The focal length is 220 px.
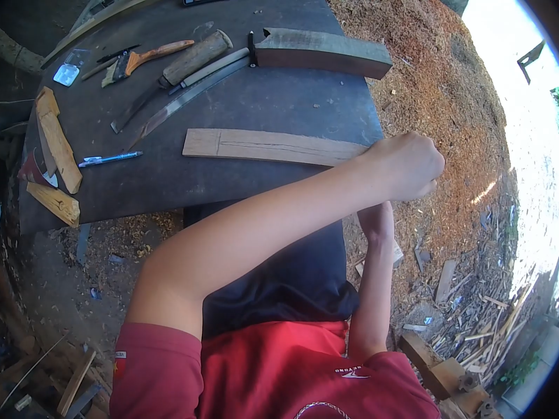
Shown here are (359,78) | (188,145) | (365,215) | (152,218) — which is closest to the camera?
(188,145)

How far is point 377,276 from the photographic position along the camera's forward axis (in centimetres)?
39.6

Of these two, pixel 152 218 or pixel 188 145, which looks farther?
pixel 152 218

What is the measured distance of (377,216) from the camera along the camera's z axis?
40.5 cm

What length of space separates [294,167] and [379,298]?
32.7 centimetres

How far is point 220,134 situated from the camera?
0.237 m

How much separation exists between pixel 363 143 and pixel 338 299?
0.291m

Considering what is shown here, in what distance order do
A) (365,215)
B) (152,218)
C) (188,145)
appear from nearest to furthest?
(188,145) → (365,215) → (152,218)

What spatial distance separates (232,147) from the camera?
0.237 metres

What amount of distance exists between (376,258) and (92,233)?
1.378m

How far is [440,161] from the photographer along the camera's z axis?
0.191m

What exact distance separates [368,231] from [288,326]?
252mm

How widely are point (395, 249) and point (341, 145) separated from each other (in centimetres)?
91.4

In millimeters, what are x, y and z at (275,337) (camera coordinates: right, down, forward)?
(-3, 202, 297)

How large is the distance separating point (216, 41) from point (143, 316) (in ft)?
1.084

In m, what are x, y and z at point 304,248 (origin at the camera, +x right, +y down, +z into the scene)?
(0.045, 0.070, 0.381)

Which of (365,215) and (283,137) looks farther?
(365,215)

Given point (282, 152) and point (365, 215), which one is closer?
point (282, 152)

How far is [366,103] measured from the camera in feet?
0.848

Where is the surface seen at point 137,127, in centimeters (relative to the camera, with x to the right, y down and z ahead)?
(-19.9, -11.8, 24.0)

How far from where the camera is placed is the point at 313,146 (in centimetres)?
24.2

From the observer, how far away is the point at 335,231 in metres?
0.395

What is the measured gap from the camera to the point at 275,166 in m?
0.249
